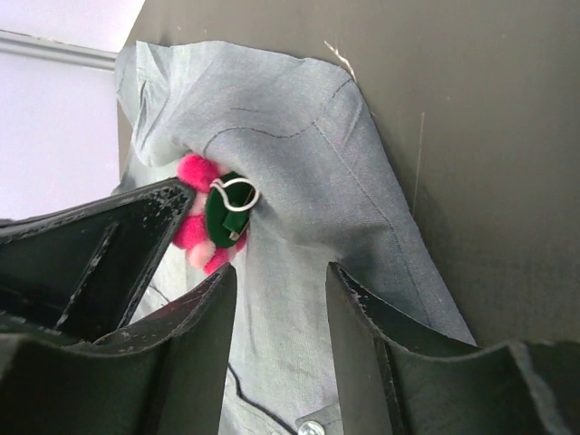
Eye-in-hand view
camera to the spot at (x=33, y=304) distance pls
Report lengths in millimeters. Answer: 147 millimeters.
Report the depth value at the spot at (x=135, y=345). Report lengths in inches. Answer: 2.6 inches.
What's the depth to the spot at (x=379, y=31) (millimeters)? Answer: 137 millimeters.
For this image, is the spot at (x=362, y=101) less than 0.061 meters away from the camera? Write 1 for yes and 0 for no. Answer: 0
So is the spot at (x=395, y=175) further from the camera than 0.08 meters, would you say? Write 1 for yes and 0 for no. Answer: 1
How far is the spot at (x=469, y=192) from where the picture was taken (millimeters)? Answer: 109 millimeters.
